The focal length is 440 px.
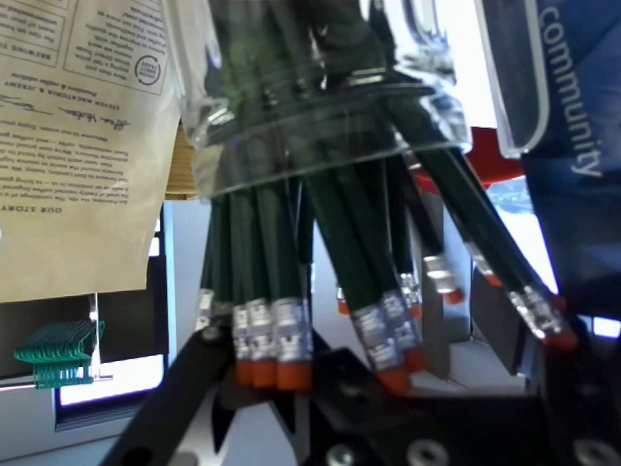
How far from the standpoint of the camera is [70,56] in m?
0.177

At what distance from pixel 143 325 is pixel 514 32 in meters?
3.224

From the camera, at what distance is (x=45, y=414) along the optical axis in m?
3.678

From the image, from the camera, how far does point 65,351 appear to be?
171.3cm

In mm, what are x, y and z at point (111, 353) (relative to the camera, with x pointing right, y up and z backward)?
(-1328, -806, -2943)

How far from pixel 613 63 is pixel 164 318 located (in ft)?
10.627

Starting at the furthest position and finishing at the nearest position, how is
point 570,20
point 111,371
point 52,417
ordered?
1. point 111,371
2. point 52,417
3. point 570,20

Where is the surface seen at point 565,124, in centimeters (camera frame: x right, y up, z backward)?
(5.8, 2.5, -10.2)

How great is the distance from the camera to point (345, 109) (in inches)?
3.94

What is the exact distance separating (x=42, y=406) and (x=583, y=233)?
4.480 metres

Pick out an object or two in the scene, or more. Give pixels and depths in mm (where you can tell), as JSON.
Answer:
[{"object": "brown paper bag", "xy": [40, 149], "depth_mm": 185}, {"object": "holder", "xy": [208, 170]}]

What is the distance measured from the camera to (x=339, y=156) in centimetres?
10.0

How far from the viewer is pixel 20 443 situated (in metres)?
3.592

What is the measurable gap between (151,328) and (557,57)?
323.8 centimetres

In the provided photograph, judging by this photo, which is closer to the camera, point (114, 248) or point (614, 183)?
point (614, 183)

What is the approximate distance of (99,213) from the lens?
0.715ft

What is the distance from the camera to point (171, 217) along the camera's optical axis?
13.561ft

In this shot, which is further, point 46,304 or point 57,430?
point 57,430
